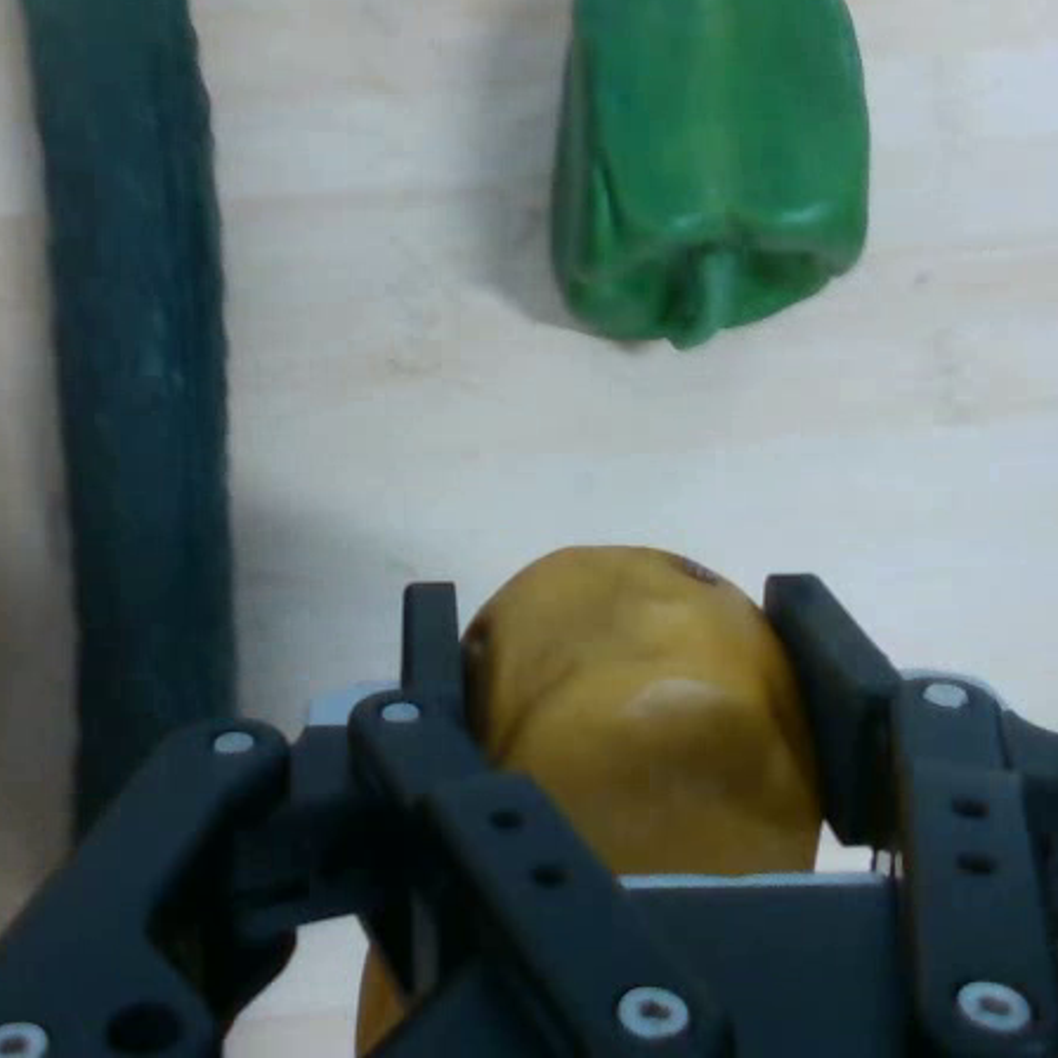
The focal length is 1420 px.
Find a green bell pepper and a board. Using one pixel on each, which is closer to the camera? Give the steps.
Green bell pepper: pixel (712, 133), depth ≈ 28.7 cm
Board: pixel (412, 397), depth ≈ 33.6 cm
Comparison: 28.7 < 33.6
Closer: green bell pepper
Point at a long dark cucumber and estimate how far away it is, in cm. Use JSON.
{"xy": [131, 397], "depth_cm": 29.6}
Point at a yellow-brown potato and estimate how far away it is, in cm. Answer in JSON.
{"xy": [631, 707], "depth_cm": 16.0}
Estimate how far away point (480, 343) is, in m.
0.339
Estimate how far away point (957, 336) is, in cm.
34.6
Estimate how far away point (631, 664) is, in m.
0.164
